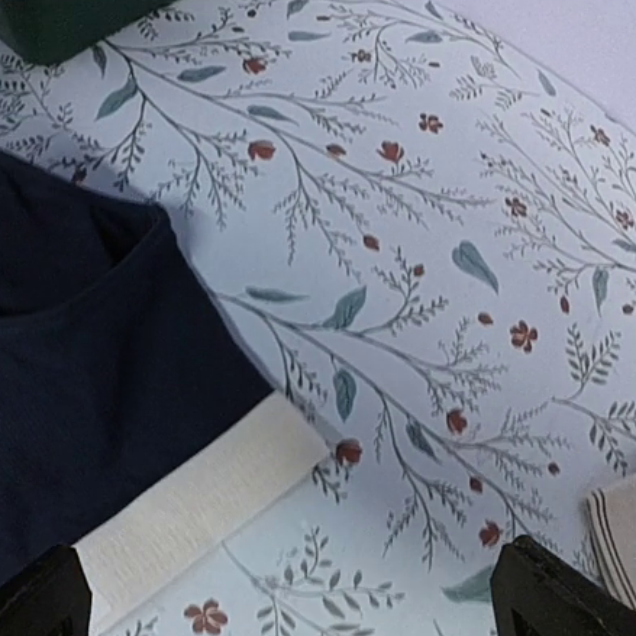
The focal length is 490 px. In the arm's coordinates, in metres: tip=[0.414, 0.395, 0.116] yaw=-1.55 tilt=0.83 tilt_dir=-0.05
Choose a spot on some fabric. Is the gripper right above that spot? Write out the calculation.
Fabric: at (29, 358)
Where the gripper would land: (271, 543)
Gap right in the picture ≈ -0.106 m
Gap up in the picture ≈ 0.074 m
Picture right, in the arm's axes = (cos(yaw), sin(yaw)) = (cos(-1.55), sin(-1.55)) = (0.021, -1.000)
Picture up, in the arm's axes = (-sin(yaw), cos(yaw)) = (1.000, 0.021)
Move = gap right * picture right + gap up * picture up = -0.106 * (0.021, -1.000) + 0.074 * (1.000, 0.021) = (0.072, 0.108) m
New position = tip + move = (0.414, 0.395) + (0.072, 0.108) = (0.486, 0.503) m
Distance to move = sqrt(0.072^2 + 0.108^2) = 0.130 m
Lined up (within 0.02 m)? 0.130 >= 0.02, so no
